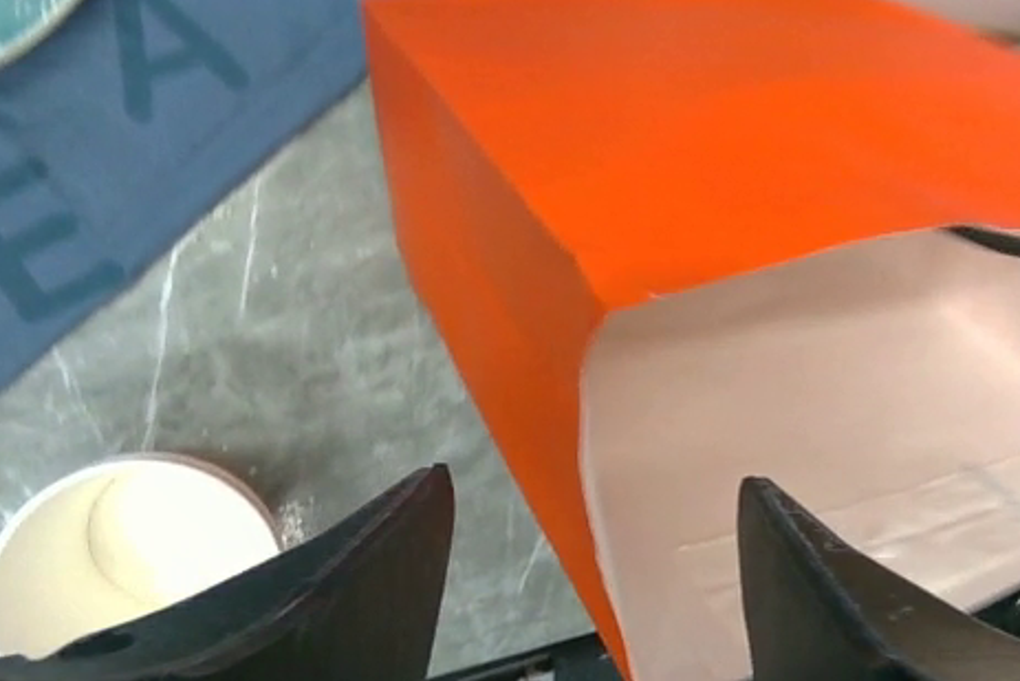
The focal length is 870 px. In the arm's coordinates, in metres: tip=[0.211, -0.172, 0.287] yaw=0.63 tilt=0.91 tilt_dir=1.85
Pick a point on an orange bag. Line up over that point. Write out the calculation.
Orange bag: at (677, 192)
Where the gripper would land: (381, 395)
Gap right in the picture ≈ 0.025 m
Gap up in the picture ≈ 0.056 m
Picture right, in the arm's axes = (cos(yaw), sin(yaw)) = (cos(0.63), sin(0.63)) = (0.808, 0.589)
Picture up, in the arm's axes = (-sin(yaw), cos(yaw)) = (-0.589, 0.808)
Move = gap right * picture right + gap up * picture up = 0.025 * (0.808, 0.589) + 0.056 * (-0.589, 0.808) = (-0.013, 0.060) m
Target = tip + move = (0.211, -0.172) + (-0.013, 0.060) = (0.198, -0.112) m
Length of the move = sqrt((-0.013)^2 + 0.060^2) = 0.061 m
Lined up before moving (within 0.02 m)? 0.061 >= 0.02, so no
